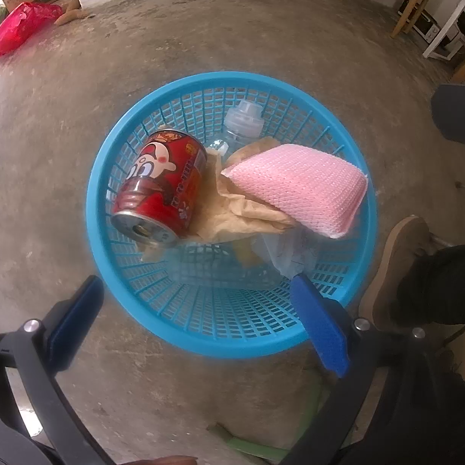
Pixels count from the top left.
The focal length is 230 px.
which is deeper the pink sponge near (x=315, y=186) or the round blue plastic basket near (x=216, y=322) The round blue plastic basket.
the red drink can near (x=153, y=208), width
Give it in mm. 57 millimetres.
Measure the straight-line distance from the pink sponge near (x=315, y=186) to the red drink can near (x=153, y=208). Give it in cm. 11.4 centimetres.
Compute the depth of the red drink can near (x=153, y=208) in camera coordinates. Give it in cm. 16.1 centimetres.
